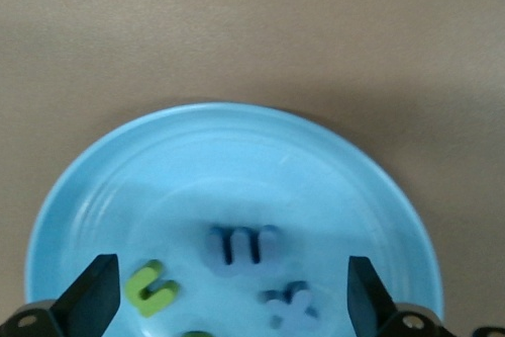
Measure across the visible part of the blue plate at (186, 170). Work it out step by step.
Real size ≈ 18.3 cm
Opposite edges: (32, 235), (426, 235)
Size in the image = 426 − 32 = 394 px
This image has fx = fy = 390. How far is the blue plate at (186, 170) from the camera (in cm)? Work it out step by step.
Depth = focal length × real size / size in the image = 390 × 18.3 / 394 = 18.1 cm
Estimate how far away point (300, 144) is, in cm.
18.6
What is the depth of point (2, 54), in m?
0.205
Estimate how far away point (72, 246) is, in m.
0.202
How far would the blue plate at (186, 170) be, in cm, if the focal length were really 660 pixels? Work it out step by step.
Depth = focal length × real size / size in the image = 660 × 18.3 / 394 = 30.7 cm
